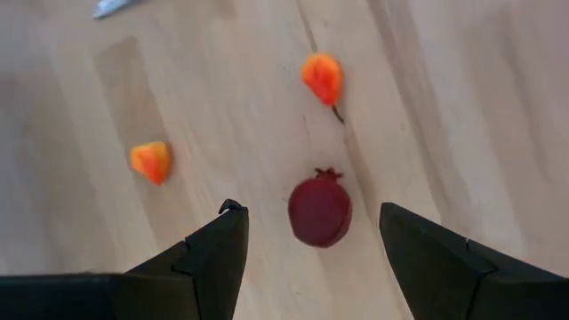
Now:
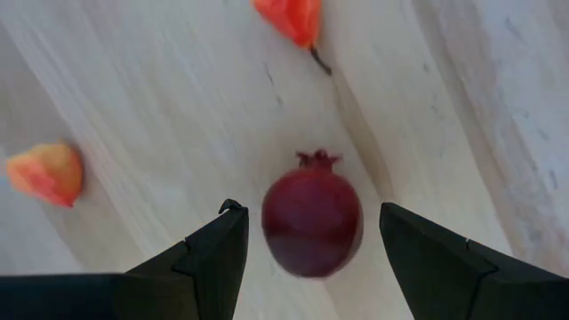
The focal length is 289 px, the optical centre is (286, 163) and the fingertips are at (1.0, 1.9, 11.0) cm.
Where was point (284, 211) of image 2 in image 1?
[302, 203]
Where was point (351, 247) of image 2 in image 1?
[340, 231]
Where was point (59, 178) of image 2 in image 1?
[158, 165]
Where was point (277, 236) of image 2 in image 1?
[296, 218]
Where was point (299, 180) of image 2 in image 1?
[314, 186]
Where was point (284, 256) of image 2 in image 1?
[299, 231]
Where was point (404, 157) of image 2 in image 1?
[385, 180]
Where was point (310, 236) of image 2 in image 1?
[317, 221]
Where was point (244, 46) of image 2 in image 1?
[292, 99]
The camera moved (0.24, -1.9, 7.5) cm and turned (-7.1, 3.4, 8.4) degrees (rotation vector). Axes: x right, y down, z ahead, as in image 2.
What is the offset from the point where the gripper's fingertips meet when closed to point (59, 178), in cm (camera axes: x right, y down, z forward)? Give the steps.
Same point in image 1: (158, 165)
Lens distortion: small
Without the rotation = (158, 165) rotated by (7.1, -3.4, -8.4) degrees = (136, 149)
Disparity in x = 136 − 59 = 77 px
Pixels from centre = 136 − 286 = -150 px
Depth = (focal length × move right − pixels from centre × move ahead) / disparity = (289 × 0.24 − (-150) × 7.5) / 77 = (69.36 − (-1125)) / 77 = 1194.36 / 77 = 15.5 cm
Right of the camera ≈ -12.4 cm
Down from the camera ≈ 0.8 cm
From the fingertips = (right, down, depth) − fingertips = (-12.4, 0.8, 15.5) − (1.0, 1.9, 11.0) = (-13.4, -1.1, 4.5) cm
If I closed now, would that point be between the fingertips? no
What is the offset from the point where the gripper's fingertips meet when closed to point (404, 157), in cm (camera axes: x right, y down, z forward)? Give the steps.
Same point in image 1: (385, 180)
Lens distortion: small
Without the rotation = (385, 180) rotated by (7.1, -3.4, -8.4) degrees = (365, 131)
Disparity in x = 365 − 404 = -39 px
Pixels from centre = 365 − 286 = 79 px
Depth = (focal length × move right − pixels from centre × move ahead) / disparity = (289 × 0.24 − 79 × 7.5) / (-39) = (69.36 − 592.5) / (-39) = -523.14 / (-39) = 13.4 cm
Right of the camera = (x − centre x) × depth / focal length = (404 − 286) × 13.4 / 289 = 5.5 cm
Down from the camera = (y − centre y) × depth / focal length = (157 − 163) × 13.4 / 289 = -0.3 cm
From the fingertips = (right, down, depth) − fingertips = (5.5, -0.3, 13.4) − (1.0, 1.9, 11.0) = (4.5, -2.2, 2.4) cm
If I closed now, would that point be between the fingertips? no
